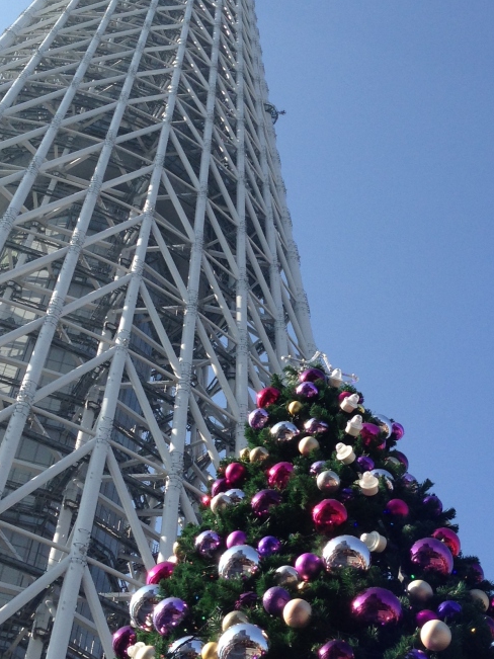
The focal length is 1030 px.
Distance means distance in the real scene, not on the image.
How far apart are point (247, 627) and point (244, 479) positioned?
2364 millimetres

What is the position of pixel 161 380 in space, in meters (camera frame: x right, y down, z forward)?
(-1.62, 0.96, 19.53)

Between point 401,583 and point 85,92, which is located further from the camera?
point 85,92

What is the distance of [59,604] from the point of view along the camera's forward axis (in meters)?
12.3

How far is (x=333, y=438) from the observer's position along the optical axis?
9.15 m

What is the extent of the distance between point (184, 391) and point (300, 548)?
9.45 m

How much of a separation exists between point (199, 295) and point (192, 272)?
2982mm

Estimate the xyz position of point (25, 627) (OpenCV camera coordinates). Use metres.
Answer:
(-3.02, 4.07, 14.24)

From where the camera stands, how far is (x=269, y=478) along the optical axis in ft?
28.6

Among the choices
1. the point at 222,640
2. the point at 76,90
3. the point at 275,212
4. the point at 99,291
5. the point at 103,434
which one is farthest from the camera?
the point at 275,212

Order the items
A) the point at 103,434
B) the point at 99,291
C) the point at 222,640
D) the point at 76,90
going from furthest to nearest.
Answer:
the point at 76,90
the point at 99,291
the point at 103,434
the point at 222,640

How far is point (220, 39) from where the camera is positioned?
104ft

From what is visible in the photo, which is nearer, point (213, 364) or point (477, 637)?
point (477, 637)

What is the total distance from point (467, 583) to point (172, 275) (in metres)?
13.3

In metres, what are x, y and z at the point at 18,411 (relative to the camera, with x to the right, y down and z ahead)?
(-3.22, 1.15, 14.62)

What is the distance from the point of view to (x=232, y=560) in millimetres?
7622

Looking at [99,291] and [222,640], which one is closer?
[222,640]

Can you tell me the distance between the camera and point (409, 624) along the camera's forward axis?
7.13m

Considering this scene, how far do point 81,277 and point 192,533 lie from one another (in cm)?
1310

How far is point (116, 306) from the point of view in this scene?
19725mm

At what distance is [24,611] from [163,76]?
57.1 feet

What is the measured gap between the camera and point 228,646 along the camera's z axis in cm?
674

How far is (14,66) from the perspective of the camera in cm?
2535
